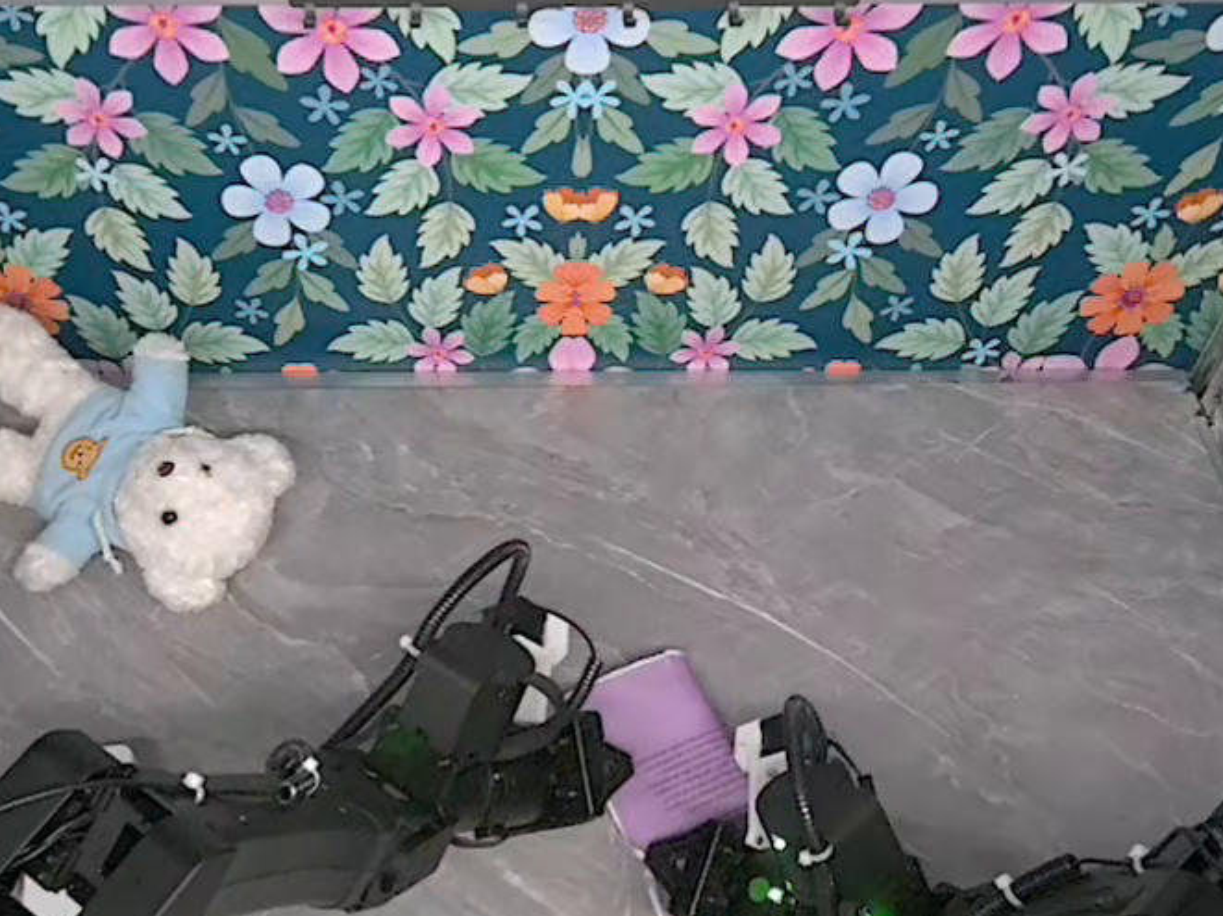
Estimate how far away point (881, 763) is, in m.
0.979
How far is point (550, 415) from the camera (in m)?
1.214
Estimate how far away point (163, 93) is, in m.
1.037
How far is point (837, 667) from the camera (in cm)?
103.6
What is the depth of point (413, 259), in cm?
116.7
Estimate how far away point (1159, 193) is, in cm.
111.8
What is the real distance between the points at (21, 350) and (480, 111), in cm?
41.9
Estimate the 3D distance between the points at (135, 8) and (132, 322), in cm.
31.3
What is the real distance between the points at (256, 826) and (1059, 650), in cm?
71.1
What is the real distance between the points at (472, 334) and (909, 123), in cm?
40.8
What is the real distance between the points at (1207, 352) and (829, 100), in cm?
46.7
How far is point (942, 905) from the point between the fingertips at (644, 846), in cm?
24.6
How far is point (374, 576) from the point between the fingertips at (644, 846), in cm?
30.2
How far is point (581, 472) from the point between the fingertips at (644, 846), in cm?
35.1
